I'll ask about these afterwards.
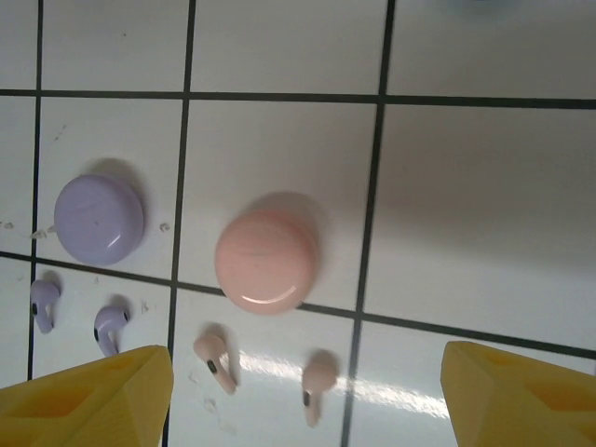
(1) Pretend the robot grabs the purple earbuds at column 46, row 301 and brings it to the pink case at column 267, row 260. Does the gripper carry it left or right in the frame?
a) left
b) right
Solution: b
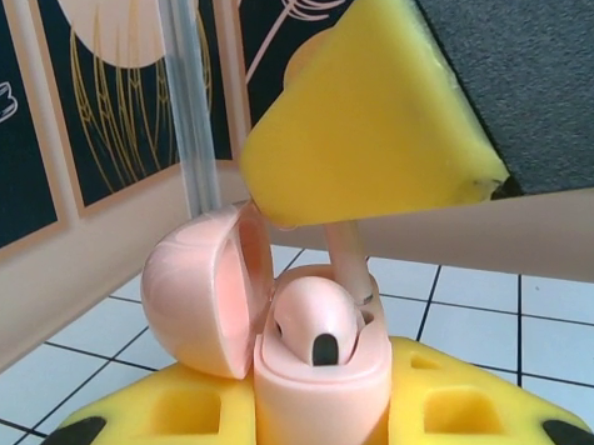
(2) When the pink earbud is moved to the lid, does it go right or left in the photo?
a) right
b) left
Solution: b
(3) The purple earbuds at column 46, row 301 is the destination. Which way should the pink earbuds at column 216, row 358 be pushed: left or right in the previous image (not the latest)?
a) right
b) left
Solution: b
